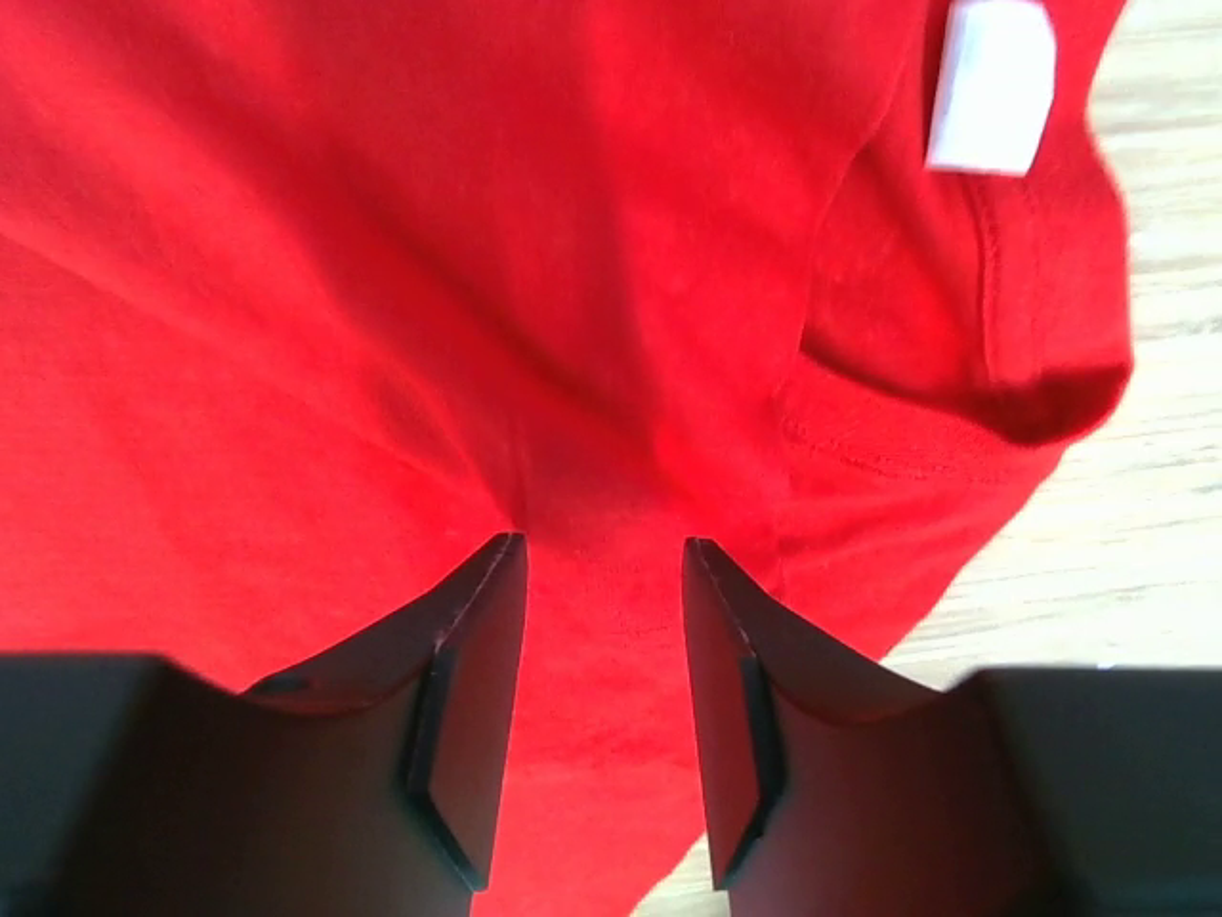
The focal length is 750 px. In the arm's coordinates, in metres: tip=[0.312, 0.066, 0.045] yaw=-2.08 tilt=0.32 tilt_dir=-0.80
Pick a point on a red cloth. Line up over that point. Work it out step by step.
Red cloth: at (379, 285)
Going straight down, the gripper lands at: (592, 482)
Gap right in the image ~ -0.039 m
Gap up in the image ~ 0.048 m
Image right, in the arm's axes = (cos(yaw), sin(yaw)) = (cos(-2.08), sin(-2.08)) = (-0.487, -0.873)
Image up, in the arm's axes = (-sin(yaw), cos(yaw)) = (0.873, -0.487)
Move = gap right * image right + gap up * image up = -0.039 * (-0.487, -0.873) + 0.048 * (0.873, -0.487) = (0.061, 0.011) m
Goal = tip + move = (0.312, 0.066) + (0.061, 0.011) = (0.373, 0.077) m
Distance to move = sqrt(0.061**2 + 0.011**2) = 0.062 m
Lined up to begin with (within 0.02 m)? 0.062 >= 0.02, so no
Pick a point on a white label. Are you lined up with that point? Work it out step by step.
White label: at (999, 58)
Going straight down, the gripper lands at: (592, 482)
Gap right in the image ~ 0.067 m
Gap up in the image ~ 0.085 m
Image right, in the arm's axes = (cos(yaw), sin(yaw)) = (cos(-2.08), sin(-2.08)) = (-0.487, -0.873)
Image up, in the arm's axes = (-sin(yaw), cos(yaw)) = (0.873, -0.487)
Move = gap right * image right + gap up * image up = 0.067 * (-0.487, -0.873) + 0.085 * (0.873, -0.487) = (0.042, -0.100) m
Goal = tip + move = (0.312, 0.066) + (0.042, -0.100) = (0.354, -0.034) m
Distance to move = sqrt(0.042**2 + (-0.100)**2) = 0.108 m
Lined up (within 0.02 m)? 0.108 >= 0.02, so no
